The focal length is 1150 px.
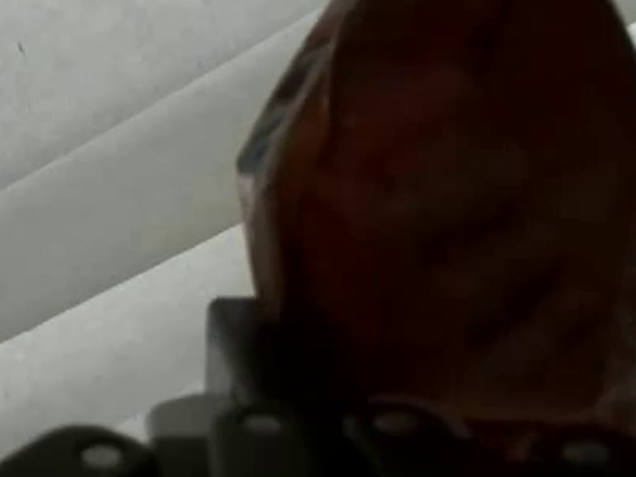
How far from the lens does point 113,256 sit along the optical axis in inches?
21.29

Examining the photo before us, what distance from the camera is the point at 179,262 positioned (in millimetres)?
550

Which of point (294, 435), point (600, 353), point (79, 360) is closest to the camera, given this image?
point (294, 435)

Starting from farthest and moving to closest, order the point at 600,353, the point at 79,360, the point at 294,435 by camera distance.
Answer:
the point at 79,360
the point at 600,353
the point at 294,435

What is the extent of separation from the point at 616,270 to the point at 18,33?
428 mm

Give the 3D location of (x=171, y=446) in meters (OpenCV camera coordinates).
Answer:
(-0.017, 0.024, 0.131)

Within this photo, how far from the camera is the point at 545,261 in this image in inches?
6.42

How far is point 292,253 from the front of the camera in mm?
157

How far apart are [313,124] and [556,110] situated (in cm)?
3.3

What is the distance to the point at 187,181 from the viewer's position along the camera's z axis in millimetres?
554

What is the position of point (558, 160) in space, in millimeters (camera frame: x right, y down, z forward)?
(31, -10, 165)

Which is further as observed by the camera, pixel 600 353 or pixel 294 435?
pixel 600 353

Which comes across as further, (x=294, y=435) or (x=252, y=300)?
(x=252, y=300)

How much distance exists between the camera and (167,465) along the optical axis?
12.7cm

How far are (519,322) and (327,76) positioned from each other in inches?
1.61

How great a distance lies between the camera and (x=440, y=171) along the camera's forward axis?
15.9 centimetres

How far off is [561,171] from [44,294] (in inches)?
15.75

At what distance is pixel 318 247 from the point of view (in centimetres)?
15.6

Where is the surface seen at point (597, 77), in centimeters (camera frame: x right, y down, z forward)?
(3.6, -2.2, 16.8)

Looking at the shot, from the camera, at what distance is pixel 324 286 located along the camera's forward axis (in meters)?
0.16

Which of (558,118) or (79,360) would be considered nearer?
(558,118)

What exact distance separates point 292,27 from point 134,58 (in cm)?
8.0
